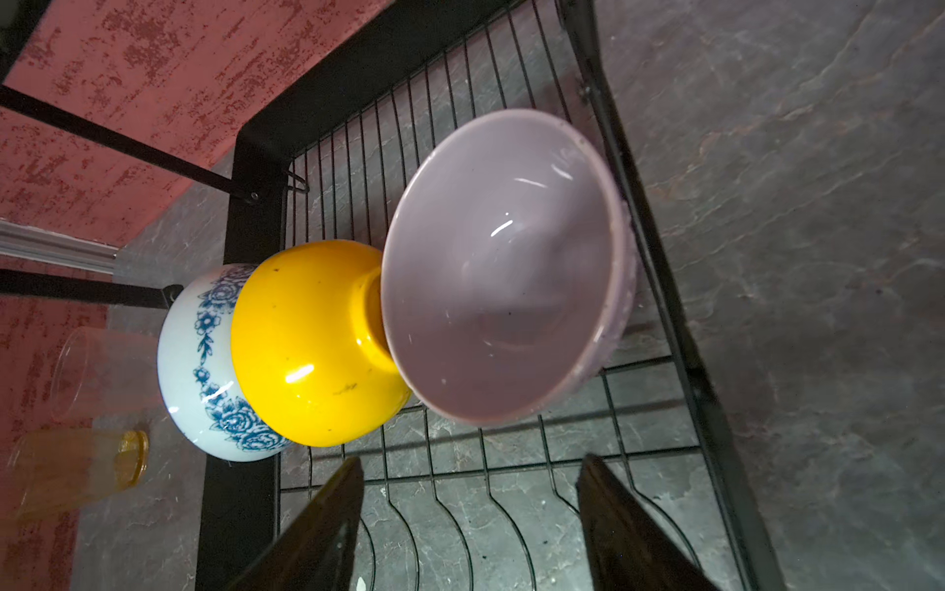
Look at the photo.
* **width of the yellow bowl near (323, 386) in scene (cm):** 6.7
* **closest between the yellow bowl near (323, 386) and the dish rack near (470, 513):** yellow bowl
